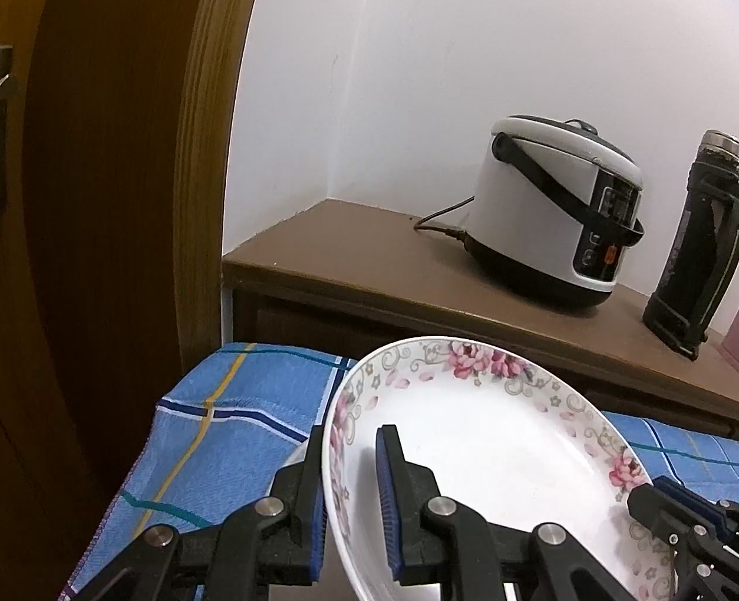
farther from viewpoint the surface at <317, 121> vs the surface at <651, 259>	the surface at <651, 259>
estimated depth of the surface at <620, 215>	0.323 m
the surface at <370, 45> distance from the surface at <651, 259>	0.711 m
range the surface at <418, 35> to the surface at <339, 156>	0.285 m
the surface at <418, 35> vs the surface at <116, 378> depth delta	0.243 m
